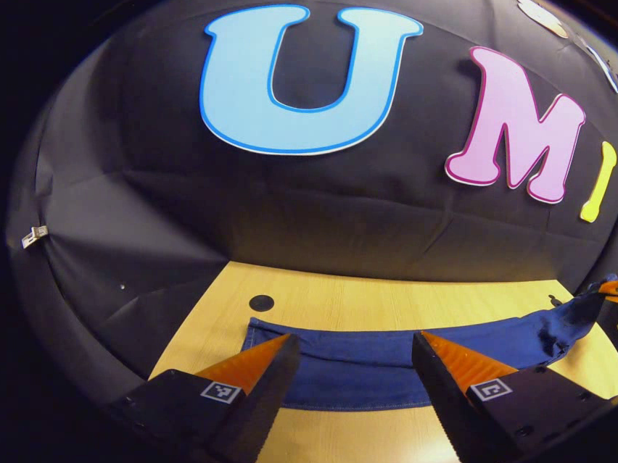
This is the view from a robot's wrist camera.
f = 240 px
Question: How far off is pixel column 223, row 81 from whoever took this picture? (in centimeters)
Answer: It's about 24.4 centimeters away.

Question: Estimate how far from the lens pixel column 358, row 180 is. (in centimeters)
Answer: About 35.0 centimeters.

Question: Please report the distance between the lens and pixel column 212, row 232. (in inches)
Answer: About 19.1 inches.

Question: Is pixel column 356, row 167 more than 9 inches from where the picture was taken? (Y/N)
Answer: Y

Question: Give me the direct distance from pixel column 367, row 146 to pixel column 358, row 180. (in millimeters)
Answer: Just about 65 millimeters.

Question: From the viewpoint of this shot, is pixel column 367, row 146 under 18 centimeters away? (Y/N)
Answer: N

